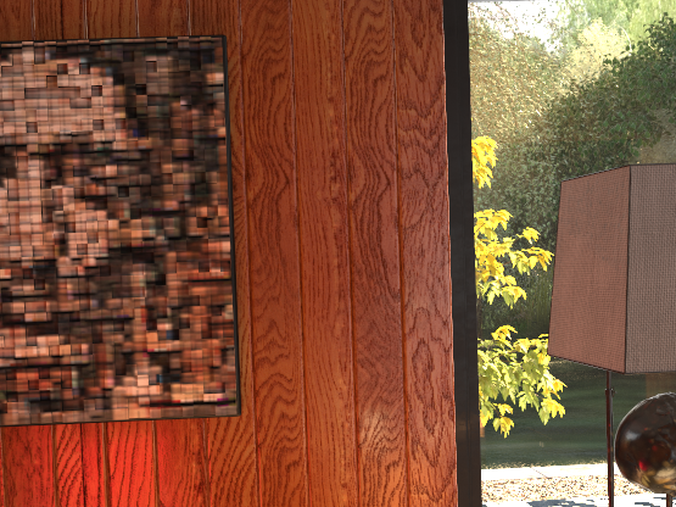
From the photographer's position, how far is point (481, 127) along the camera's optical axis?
8.80ft

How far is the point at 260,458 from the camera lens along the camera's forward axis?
2521 millimetres

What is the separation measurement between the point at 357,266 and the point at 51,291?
0.71 meters

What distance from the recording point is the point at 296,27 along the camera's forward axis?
2547 mm

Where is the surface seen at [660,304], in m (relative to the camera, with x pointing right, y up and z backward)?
(0.42, -0.07, -1.46)

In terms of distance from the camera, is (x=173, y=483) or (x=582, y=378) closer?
(x=173, y=483)

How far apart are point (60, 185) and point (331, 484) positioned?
0.94 meters

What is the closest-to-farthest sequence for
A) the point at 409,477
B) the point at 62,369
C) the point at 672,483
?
the point at 672,483, the point at 62,369, the point at 409,477

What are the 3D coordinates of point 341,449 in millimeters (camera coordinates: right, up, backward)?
(9, -463, -2546)

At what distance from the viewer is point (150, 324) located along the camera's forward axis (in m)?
2.44

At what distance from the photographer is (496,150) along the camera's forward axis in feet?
8.81

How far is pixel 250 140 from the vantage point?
2.53 m

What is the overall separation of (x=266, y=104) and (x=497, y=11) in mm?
618

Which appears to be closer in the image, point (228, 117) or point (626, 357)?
point (626, 357)

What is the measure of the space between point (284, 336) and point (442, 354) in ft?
1.24

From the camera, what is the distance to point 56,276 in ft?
7.91

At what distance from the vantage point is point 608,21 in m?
2.73

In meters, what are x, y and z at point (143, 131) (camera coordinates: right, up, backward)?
(-0.44, 0.28, -2.43)

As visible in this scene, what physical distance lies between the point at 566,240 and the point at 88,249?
116 centimetres

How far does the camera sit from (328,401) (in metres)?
2.54

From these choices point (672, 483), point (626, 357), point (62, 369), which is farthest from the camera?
point (62, 369)

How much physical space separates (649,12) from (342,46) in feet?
2.53

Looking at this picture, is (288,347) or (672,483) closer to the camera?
(672,483)
